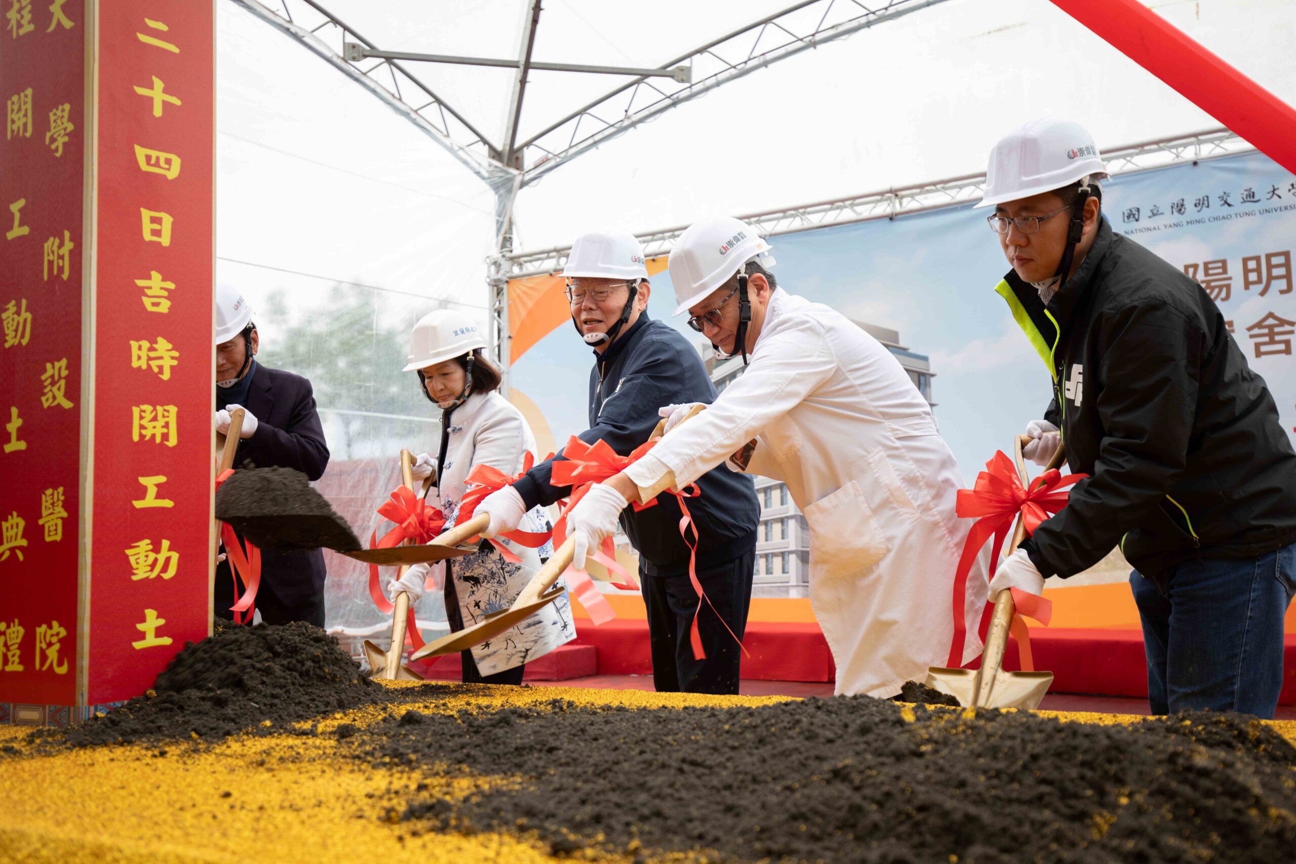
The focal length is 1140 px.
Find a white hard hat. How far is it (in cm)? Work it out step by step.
Location: (1040, 161)
Edge pixels: (985, 180), (1093, 142)
Apparent size = √((1093 − 985)² + (180 − 142)²) = 114 px
Physical size ≈ 24.2 cm
Depth = focal length × physical size ÷ apparent size = 1140 × 24.2 ÷ 114 = 242.0 cm
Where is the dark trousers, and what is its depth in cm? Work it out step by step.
Location: (711, 627)
Edge pixels: (678, 692), (717, 566)
Apparent size = √((717 − 678)² + (692 − 566)²) = 132 px
Physical size ≈ 37.4 cm
Depth = focal length × physical size ÷ apparent size = 1140 × 37.4 ÷ 132 = 323.0 cm
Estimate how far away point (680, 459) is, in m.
2.52
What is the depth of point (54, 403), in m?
2.33
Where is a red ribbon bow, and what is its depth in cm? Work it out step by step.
Location: (996, 524)
Edge pixels: (962, 663), (1011, 461)
Apparent size = √((1011 − 962)² + (663 − 461)²) = 208 px
Physical size ≈ 48.4 cm
Depth = focal length × physical size ÷ apparent size = 1140 × 48.4 ÷ 208 = 265.3 cm
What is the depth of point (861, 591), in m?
2.72
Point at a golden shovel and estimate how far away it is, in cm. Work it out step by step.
Location: (531, 589)
Edge pixels: (410, 657), (702, 406)
Apparent size = √((702 − 410)² + (657 − 406)²) = 385 px
Physical size ≈ 82.3 cm
Depth = focal length × physical size ÷ apparent size = 1140 × 82.3 ÷ 385 = 243.7 cm
